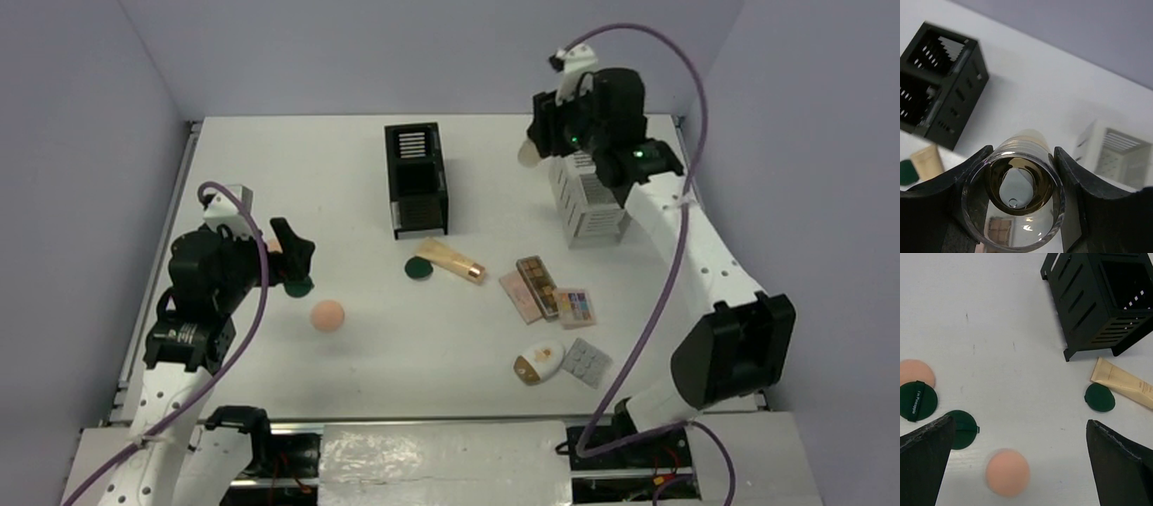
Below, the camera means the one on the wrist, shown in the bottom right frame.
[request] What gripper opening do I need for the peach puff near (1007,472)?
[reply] 6.3cm
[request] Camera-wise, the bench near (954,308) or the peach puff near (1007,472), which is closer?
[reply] The peach puff
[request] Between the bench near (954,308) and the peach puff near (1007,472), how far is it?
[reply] 26.6cm
